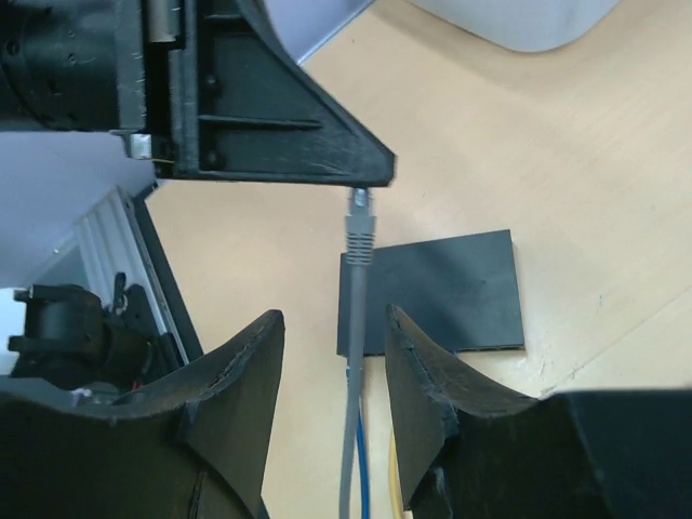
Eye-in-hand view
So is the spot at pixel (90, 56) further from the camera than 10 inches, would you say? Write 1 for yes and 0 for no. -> 0
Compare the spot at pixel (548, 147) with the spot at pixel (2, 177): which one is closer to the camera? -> The spot at pixel (548, 147)
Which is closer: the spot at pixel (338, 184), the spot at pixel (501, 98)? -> The spot at pixel (338, 184)
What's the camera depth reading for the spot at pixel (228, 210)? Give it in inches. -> About 21.0 inches
